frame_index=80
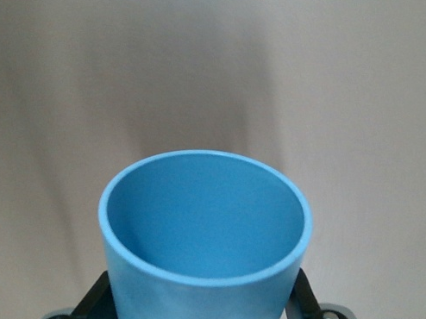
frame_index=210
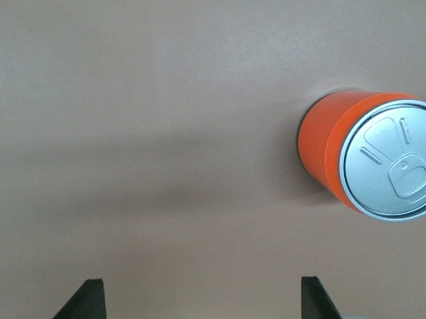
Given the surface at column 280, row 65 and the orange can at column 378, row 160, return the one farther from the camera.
the surface at column 280, row 65

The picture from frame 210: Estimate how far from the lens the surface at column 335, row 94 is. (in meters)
0.577 metres

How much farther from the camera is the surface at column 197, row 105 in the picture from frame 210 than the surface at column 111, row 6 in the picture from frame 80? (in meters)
0.362 metres

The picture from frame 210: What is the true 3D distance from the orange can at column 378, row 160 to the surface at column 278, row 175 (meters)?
0.235 metres

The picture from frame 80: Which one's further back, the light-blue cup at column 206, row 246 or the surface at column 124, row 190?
the light-blue cup at column 206, row 246

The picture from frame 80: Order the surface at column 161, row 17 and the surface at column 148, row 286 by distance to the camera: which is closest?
the surface at column 148, row 286

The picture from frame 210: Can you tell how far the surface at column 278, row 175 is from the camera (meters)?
0.642 metres

